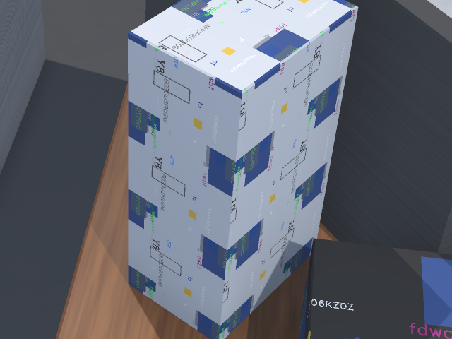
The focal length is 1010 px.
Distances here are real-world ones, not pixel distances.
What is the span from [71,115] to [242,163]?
1.44 meters

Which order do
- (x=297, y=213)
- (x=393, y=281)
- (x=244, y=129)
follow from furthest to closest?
(x=297, y=213), (x=393, y=281), (x=244, y=129)

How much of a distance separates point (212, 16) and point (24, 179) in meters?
1.31

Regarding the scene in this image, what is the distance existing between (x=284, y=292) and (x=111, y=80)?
4.658 feet

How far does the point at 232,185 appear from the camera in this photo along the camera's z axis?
0.46 m

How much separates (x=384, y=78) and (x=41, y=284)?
1130 mm

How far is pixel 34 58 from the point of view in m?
1.89

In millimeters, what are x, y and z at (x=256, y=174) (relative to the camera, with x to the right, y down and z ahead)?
(14, 2, 471)

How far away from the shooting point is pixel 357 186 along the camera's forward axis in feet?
1.84

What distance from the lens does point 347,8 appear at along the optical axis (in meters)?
0.47

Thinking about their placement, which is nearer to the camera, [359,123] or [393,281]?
[393,281]

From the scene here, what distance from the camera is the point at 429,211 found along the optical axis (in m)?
0.51

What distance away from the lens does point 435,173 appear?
497mm

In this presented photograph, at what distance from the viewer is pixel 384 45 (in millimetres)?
498

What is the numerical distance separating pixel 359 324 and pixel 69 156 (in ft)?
4.41

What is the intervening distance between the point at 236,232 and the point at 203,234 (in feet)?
0.06

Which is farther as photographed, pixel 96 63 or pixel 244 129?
pixel 96 63

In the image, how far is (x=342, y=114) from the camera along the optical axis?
54.9 centimetres

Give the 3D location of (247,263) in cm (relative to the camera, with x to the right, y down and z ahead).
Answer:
(1.1, 4.7, 51.3)

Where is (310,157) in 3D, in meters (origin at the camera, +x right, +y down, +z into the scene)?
(0.043, -0.006, 0.515)

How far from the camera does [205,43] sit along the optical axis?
1.459 ft

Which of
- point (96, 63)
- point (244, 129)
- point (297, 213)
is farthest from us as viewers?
point (96, 63)
